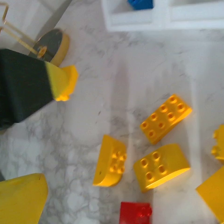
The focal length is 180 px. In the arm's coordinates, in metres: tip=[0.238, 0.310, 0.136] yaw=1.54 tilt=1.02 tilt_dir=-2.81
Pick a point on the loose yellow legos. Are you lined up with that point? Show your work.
Loose yellow legos: at (165, 118)
Going straight down, the gripper lands at: (197, 198)
Gap right in the picture ≈ -0.021 m
Gap up in the picture ≈ 0.089 m
Picture right, in the arm's axes = (cos(yaw), sin(yaw)) = (cos(1.54), sin(1.54)) = (0.031, 1.000)
Picture up, in the arm's axes = (-sin(yaw), cos(yaw)) = (-1.000, 0.031)
Move = gap right × picture right + gap up × picture up = -0.021 × (0.031, 1.000) + 0.089 × (-1.000, 0.031) = (-0.090, -0.018) m
Goal = tip + move = (0.238, 0.310) + (-0.090, -0.018) = (0.148, 0.292) m
Distance to move = √((-0.090)² + (-0.018)²) = 0.092 m
Lined up (within 0.02 m)? 0.092 ≥ 0.02, so no
